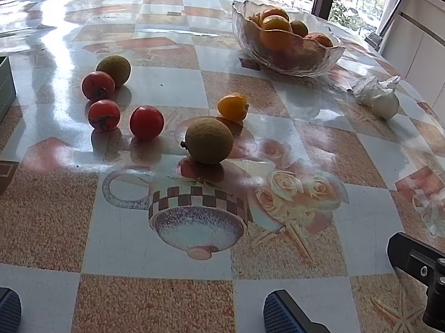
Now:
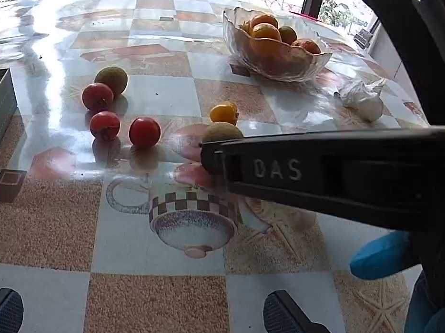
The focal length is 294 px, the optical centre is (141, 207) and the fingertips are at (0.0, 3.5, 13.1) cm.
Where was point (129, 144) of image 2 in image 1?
[130, 134]
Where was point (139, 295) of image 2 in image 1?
[134, 300]
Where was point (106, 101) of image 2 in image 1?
[106, 90]
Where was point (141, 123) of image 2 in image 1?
[143, 113]
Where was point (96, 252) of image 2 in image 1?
[88, 251]
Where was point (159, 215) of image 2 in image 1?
[160, 211]
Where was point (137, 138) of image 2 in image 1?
[138, 128]
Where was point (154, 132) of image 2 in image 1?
[157, 122]
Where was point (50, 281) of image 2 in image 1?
[36, 283]
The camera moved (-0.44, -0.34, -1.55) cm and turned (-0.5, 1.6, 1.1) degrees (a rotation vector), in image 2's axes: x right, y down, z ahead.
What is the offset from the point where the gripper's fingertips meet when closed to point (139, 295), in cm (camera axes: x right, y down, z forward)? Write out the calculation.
Match in image 1: (134, 300)
Lens distortion: small
Corrected for the turn = (134, 300) rotated by (0.5, -1.6, -1.1) degrees = (128, 297)
Parallax in x = 128 - 139 = -11 px
Pixels from centre = 128 - 141 = -13 px
Depth = (focal length * move right - pixels from centre * move ahead) / parallax = (294 * (-0.44) - (-13) * (-1.55)) / (-11) = (-129.36 - 20.15) / (-11) = -149.51 / (-11) = 13.6 cm
Right of the camera ~ -0.1 cm
Down from the camera ~ 4.2 cm
From the fingertips = (right, down, depth) - fingertips = (-0.1, 4.2, 13.6) - (0.0, 3.5, 13.1) = (-0.1, 0.7, 0.5) cm
Between the fingers? yes
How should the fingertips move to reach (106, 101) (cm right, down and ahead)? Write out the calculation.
Match in image 1: (106, 90)
Lens distortion: small
Corrected for the turn = (106, 90) rotated by (0.5, -1.6, -1.1) degrees = (95, 87)
Parallax in y = 87 - 101 = -14 px
Pixels from centre = 87 - 207 = -120 px
Depth = (focal length * move down - pixels from centre * move ahead) / parallax = (294 * (-0.34) - (-120) * (-1.55)) / (-14) = (-99.96 - 186) / (-14) = -285.96 / (-14) = 20.4 cm
Right of the camera ~ -2.6 cm
Down from the camera ~ -7.7 cm
From the fingertips = (right, down, depth) - fingertips = (-2.6, -7.7, 20.4) - (0.0, 3.5, 13.1) = (-2.6, -11.2, 7.3) cm
Between the fingers? no
